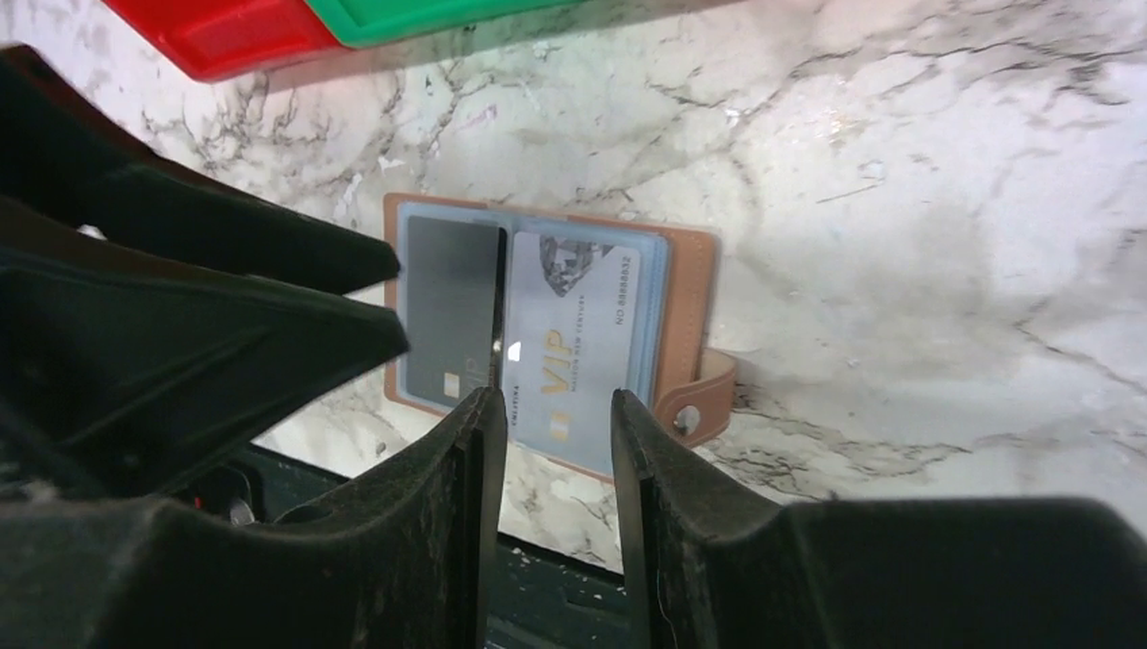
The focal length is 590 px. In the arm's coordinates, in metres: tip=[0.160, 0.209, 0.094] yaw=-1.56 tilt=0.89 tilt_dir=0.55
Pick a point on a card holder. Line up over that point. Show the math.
Card holder: at (706, 391)
Going straight down, the gripper lands at: (677, 352)
Error right in the picture ≈ 0.019 m
Error up in the picture ≈ -0.007 m
Picture right, in the arm's axes = (cos(yaw), sin(yaw)) = (cos(-1.56), sin(-1.56)) = (0.011, -1.000)
Picture up, in the arm's axes = (-sin(yaw), cos(yaw)) = (1.000, 0.011)
Move = error right × picture right + error up × picture up = 0.019 × (0.011, -1.000) + (-0.007) × (1.000, 0.011) = (-0.007, -0.019) m
New position = tip + move = (0.160, 0.209) + (-0.007, -0.019) = (0.153, 0.190) m
Distance to move = √((-0.007)² + (-0.019)²) = 0.02025 m
Lined up already (within 0.02 m)? 0.02025 ≥ 0.02, so no
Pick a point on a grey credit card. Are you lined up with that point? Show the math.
Grey credit card: at (456, 250)
Going straight down, the gripper lands at: (677, 352)
Error right in the picture ≈ -0.099 m
Error up in the picture ≈ 0.037 m
Picture right, in the arm's axes = (cos(yaw), sin(yaw)) = (cos(-1.56), sin(-1.56)) = (0.011, -1.000)
Picture up, in the arm's axes = (-sin(yaw), cos(yaw)) = (1.000, 0.011)
Move = error right × picture right + error up × picture up = -0.099 × (0.011, -1.000) + 0.037 × (1.000, 0.011) = (0.036, 0.099) m
New position = tip + move = (0.160, 0.209) + (0.036, 0.099) = (0.196, 0.308) m
Distance to move = √(0.036² + 0.099²) = 0.105 m
Lined up (within 0.02 m)? 0.105 ≥ 0.02, so no
